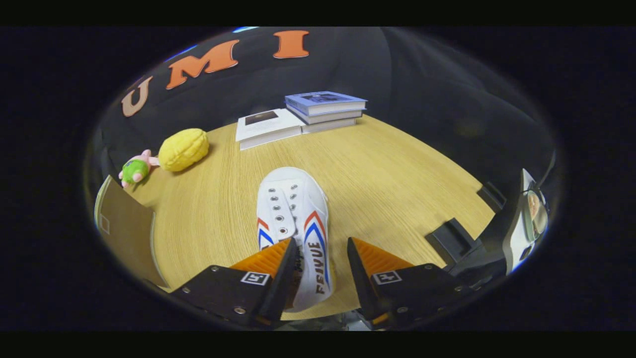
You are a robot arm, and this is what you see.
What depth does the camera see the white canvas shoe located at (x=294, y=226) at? approx. 5.9 inches
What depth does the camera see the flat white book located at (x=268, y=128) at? approx. 14.5 inches
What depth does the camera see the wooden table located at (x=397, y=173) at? approx. 10.3 inches
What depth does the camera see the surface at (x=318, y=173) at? approx. 10.5 inches
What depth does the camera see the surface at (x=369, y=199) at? approx. 8.8 inches
